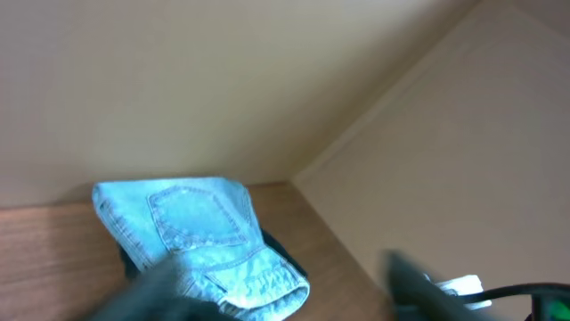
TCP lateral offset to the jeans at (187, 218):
138 millimeters to the left
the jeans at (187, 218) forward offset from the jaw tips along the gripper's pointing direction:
256 millimeters
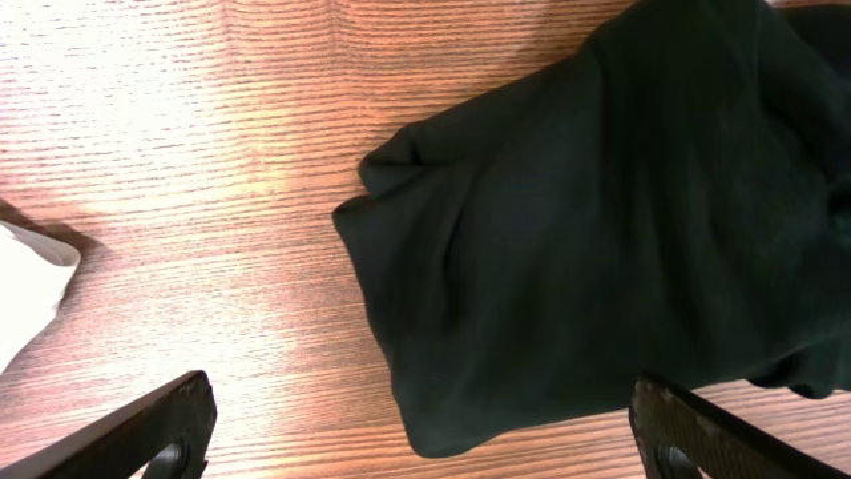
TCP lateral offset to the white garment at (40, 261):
138 millimeters to the left
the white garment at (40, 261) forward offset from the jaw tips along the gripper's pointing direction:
64 millimeters
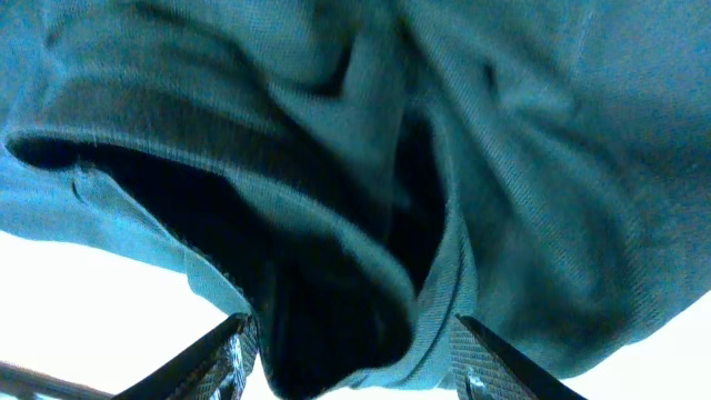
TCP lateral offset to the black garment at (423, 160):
24 millimeters to the right
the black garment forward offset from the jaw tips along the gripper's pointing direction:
44 millimeters
